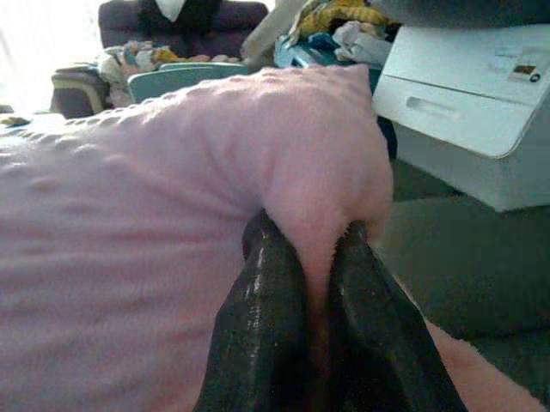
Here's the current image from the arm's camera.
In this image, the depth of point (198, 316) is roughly 8.9 cm.
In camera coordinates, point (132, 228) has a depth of 10.4 cm.
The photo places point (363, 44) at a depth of 88.5 cm.
